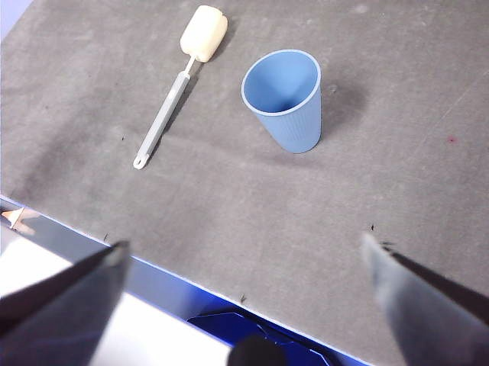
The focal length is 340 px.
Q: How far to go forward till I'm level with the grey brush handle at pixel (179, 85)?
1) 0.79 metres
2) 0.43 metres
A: 2)
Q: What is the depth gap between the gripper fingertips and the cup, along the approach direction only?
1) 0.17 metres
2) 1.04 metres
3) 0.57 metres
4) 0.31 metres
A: 4)
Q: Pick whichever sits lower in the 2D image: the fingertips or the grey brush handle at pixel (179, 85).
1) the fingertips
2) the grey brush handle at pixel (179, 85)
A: 1)
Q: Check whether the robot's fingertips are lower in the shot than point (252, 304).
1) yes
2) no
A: 2)
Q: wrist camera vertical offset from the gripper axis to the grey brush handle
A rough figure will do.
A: Up by 0.02 metres
